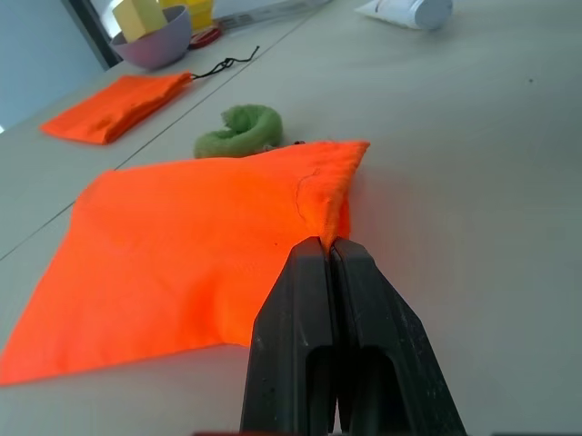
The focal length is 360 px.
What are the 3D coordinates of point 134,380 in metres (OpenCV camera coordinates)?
(-0.066, 0.069, 0.153)

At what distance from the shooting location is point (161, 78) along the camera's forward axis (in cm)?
49.1

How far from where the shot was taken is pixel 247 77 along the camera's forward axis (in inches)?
16.09

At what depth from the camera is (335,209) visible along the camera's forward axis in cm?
10.4

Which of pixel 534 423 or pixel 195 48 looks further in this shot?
pixel 195 48

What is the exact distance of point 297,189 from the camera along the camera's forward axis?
134 mm

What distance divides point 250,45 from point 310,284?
1.684ft

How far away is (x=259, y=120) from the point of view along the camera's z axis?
0.26 m

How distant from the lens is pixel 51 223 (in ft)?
0.95

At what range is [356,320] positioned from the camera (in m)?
0.06

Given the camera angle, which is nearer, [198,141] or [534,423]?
[534,423]

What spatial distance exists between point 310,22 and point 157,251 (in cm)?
45.2

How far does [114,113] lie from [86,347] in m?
0.34

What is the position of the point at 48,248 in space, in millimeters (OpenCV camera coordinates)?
(-177, 21, 263)

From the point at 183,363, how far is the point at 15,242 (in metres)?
0.22

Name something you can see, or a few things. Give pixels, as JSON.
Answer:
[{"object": "small white plastic squeeze tube", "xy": [406, 12]}]

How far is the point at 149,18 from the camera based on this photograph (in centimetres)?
50.4

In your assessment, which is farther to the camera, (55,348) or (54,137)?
(54,137)
